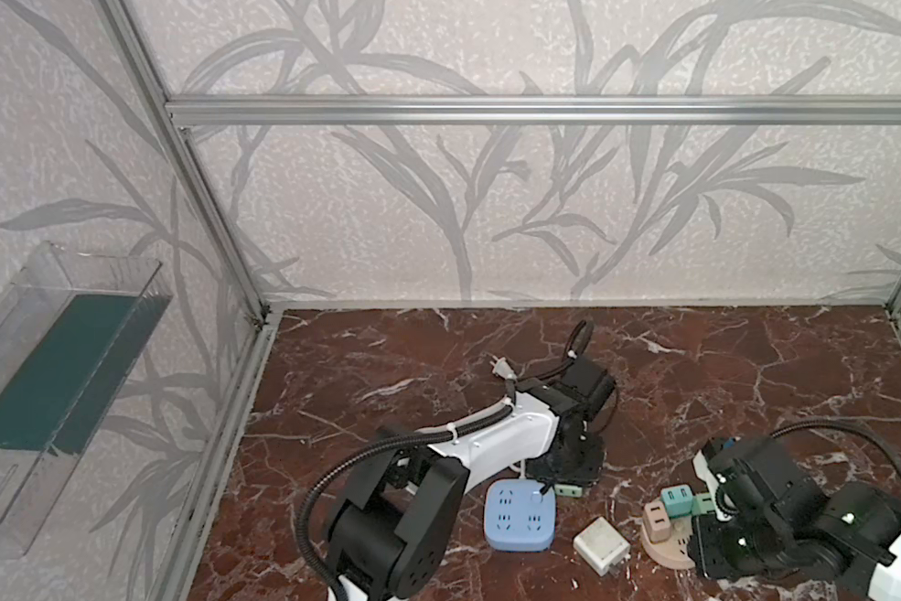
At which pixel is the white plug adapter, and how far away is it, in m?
(600, 542), 0.915 m
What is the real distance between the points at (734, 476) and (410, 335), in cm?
74.3
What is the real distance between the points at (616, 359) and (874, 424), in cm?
42.5
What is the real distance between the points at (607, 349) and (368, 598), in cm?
69.7
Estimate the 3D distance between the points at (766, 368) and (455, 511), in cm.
74.5
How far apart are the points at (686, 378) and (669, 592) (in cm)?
37.7
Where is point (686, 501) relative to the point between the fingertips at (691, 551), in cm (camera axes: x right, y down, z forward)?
1.8, -3.5, 11.3
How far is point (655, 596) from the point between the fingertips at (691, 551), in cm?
14.2
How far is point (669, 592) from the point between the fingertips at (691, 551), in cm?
14.2
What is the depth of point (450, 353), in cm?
117.9
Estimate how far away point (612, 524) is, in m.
0.946
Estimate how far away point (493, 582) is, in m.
0.912
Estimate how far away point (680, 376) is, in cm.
114.4
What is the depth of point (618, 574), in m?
0.904
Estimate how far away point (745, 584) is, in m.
0.907
